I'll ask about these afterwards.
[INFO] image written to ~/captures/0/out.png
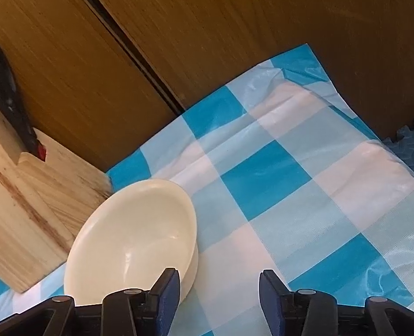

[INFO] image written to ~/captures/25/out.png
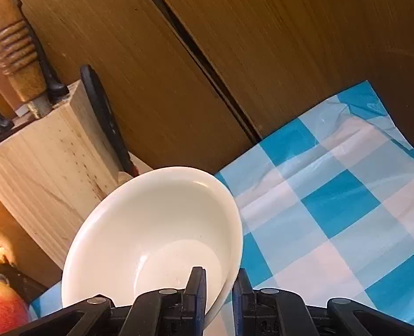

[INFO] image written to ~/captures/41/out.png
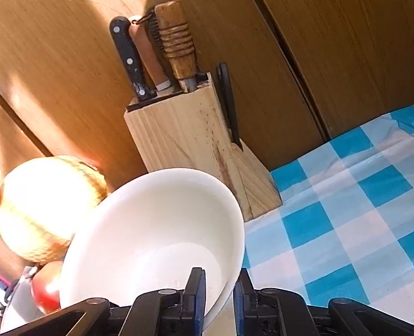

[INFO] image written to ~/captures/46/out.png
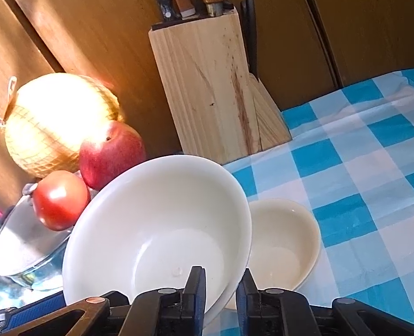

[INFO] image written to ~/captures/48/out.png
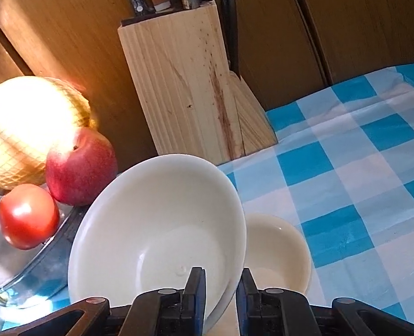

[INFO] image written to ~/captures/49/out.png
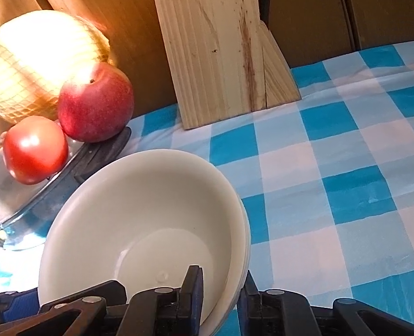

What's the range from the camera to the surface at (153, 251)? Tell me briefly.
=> About 173 millimetres.
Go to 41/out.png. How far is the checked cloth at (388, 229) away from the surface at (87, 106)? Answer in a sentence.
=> I'd say 420 millimetres.
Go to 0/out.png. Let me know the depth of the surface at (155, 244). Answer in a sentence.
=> Its depth is about 241 millimetres.
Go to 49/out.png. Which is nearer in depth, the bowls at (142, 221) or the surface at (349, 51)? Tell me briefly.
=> The bowls at (142, 221), it seems.
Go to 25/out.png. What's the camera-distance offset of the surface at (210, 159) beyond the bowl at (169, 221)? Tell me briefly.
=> 203 millimetres more distance.
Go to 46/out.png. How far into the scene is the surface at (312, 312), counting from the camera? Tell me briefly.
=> 81 millimetres or so.
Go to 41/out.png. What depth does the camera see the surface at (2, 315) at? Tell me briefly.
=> About 478 millimetres from the camera.
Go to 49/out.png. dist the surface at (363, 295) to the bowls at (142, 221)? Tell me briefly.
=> Around 159 millimetres, point to point.
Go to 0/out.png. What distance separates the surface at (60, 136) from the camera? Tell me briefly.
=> Estimated at 317 millimetres.
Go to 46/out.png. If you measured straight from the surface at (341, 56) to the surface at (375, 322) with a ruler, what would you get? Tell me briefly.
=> About 465 millimetres apart.
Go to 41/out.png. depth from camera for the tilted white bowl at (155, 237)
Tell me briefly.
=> Roughly 187 millimetres from the viewpoint.
